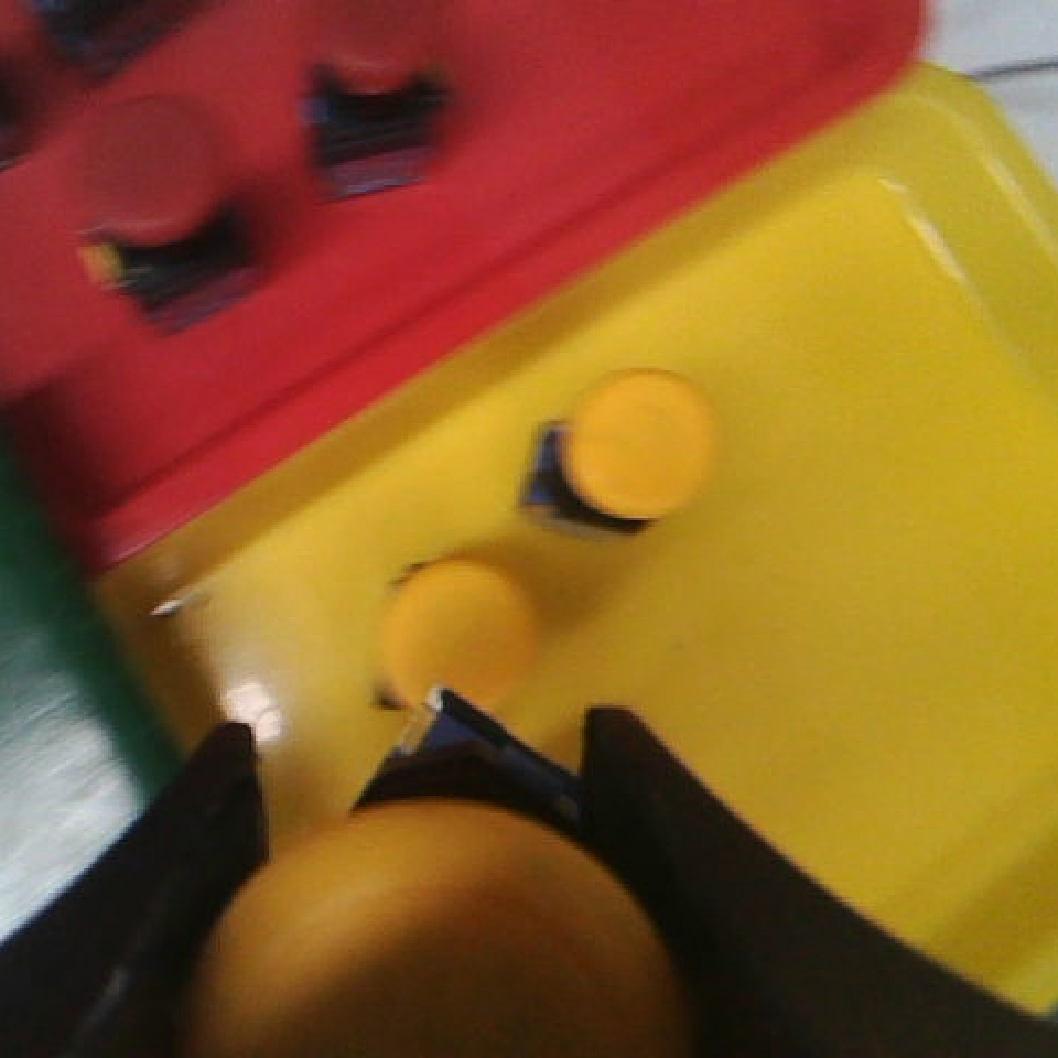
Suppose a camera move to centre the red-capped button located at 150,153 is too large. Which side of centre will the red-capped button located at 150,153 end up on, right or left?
right
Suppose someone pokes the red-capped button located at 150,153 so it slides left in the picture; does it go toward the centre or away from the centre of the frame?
away from the centre
